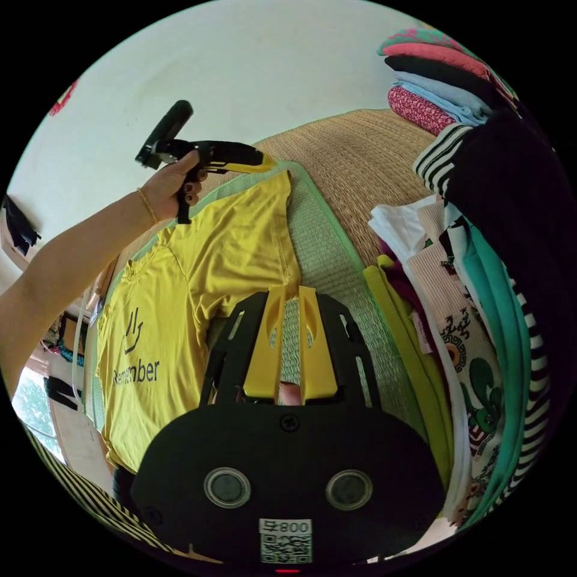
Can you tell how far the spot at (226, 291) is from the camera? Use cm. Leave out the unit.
28.1
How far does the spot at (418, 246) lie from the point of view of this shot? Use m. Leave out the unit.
0.150
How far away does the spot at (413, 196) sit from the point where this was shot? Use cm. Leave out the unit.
23.6
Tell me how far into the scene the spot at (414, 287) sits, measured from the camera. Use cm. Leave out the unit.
15.6
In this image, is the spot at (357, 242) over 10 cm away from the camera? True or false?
true
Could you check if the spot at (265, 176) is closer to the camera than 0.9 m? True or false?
true
